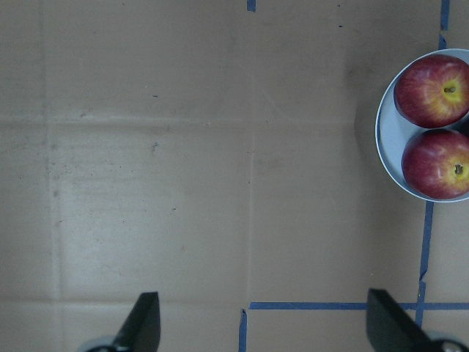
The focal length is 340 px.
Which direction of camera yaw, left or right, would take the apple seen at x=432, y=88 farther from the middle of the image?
left
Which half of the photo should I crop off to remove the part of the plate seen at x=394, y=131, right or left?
right
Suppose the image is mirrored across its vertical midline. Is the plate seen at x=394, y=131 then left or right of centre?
left
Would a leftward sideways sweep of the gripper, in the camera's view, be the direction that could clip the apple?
no
